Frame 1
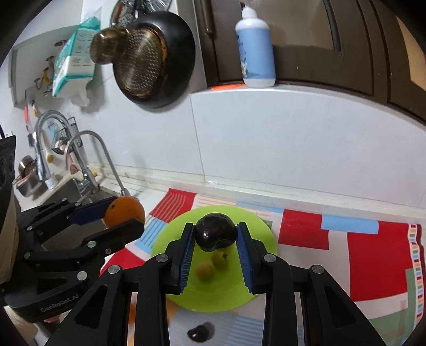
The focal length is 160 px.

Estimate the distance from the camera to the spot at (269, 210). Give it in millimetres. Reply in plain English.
The distance between the camera and the spot at (269, 210) comes out to 318 mm.
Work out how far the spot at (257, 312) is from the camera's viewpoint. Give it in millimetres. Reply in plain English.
The distance from the camera to the spot at (257, 312) is 174 mm.
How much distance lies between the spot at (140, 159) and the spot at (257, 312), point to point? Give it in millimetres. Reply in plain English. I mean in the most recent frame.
The real-world distance between the spot at (140, 159) and the spot at (257, 312) is approximately 464 mm.
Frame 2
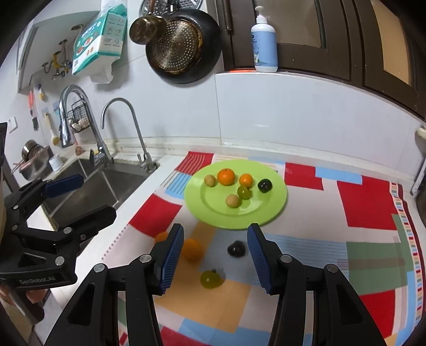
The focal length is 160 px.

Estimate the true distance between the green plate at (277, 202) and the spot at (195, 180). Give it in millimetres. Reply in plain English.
The 3D distance between the green plate at (277, 202) and the spot at (195, 180) comes to 188 mm.
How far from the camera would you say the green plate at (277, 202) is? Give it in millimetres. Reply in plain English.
Looking through the camera, the green plate at (277, 202) is about 299 mm away.
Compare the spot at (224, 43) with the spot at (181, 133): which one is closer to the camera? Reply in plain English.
The spot at (224, 43) and the spot at (181, 133) differ in depth, and the closer of them is the spot at (224, 43).
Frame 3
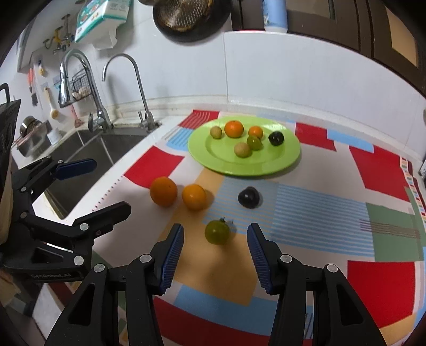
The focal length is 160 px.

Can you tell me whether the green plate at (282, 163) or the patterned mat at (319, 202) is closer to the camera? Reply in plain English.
In the comparison between the green plate at (282, 163) and the patterned mat at (319, 202), the closer to the camera is the patterned mat.
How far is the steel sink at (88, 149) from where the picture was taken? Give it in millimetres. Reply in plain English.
The distance from the camera to the steel sink at (88, 149) is 457 mm.
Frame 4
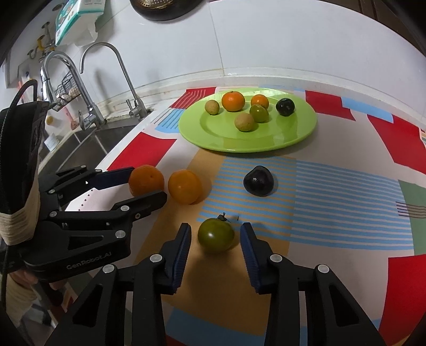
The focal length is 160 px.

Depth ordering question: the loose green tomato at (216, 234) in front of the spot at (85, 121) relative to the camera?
Yes
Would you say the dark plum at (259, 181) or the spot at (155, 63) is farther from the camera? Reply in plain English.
Comparing the dark plum at (259, 181) with the spot at (155, 63), the object at greater depth is the spot at (155, 63).
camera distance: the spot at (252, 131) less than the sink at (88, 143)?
Yes
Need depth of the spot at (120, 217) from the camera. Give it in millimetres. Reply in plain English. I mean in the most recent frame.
Along the camera's viewing axis, the spot at (120, 217) is 100 mm out.
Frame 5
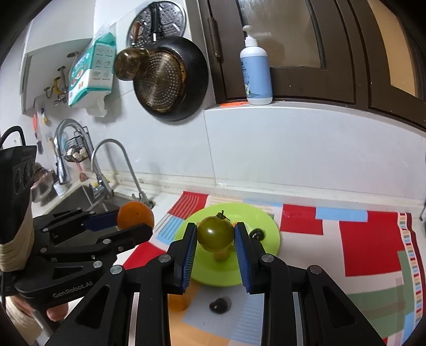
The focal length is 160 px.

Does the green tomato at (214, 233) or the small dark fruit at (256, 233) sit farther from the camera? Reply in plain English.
Between the green tomato at (214, 233) and the small dark fruit at (256, 233), the object deeper in the scene is the small dark fruit.
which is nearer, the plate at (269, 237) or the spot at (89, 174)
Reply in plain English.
Of the two, the plate at (269, 237) and the spot at (89, 174), the one nearest the camera is the plate at (269, 237).
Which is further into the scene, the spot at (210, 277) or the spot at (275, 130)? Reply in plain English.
Of the pair the spot at (210, 277) and the spot at (275, 130), the one farther out is the spot at (275, 130).
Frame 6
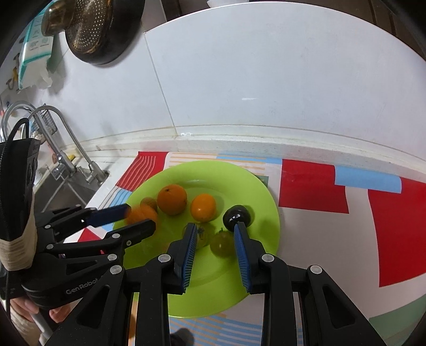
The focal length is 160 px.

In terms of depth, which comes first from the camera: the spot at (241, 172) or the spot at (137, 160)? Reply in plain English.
Out of the spot at (241, 172) and the spot at (137, 160), closest to the camera is the spot at (241, 172).
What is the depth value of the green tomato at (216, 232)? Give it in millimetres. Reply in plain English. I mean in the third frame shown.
From the lens, the green tomato at (216, 232) is about 165 mm away.
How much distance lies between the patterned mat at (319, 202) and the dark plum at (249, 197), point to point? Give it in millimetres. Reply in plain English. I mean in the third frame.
From the patterned mat at (319, 202) to the dark plum at (249, 197) it is 110 mm.
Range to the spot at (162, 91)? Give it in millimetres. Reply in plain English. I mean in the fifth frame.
The depth of the spot at (162, 91) is 314 mm.
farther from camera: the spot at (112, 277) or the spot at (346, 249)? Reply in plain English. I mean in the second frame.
Between the spot at (112, 277) and the spot at (346, 249), the more distant from the lens is the spot at (346, 249).
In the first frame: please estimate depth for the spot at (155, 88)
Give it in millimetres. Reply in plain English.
The camera depth at the spot at (155, 88) is 250 mm.
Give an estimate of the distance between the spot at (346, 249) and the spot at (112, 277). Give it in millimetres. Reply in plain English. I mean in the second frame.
The Euclidean distance from the spot at (346, 249) to the spot at (112, 277) measures 328 mm.
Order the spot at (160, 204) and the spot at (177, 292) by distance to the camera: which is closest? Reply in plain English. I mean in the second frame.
Of the spot at (160, 204) and the spot at (177, 292), the shallower in depth is the spot at (177, 292).
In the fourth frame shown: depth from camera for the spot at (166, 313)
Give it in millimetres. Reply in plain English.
The spot at (166, 313) has a depth from the camera of 94 mm.
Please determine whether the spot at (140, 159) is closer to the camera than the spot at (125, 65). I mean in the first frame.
No
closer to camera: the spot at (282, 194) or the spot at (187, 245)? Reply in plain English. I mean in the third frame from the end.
The nearer to the camera, of the spot at (282, 194) and the spot at (187, 245), is the spot at (187, 245).
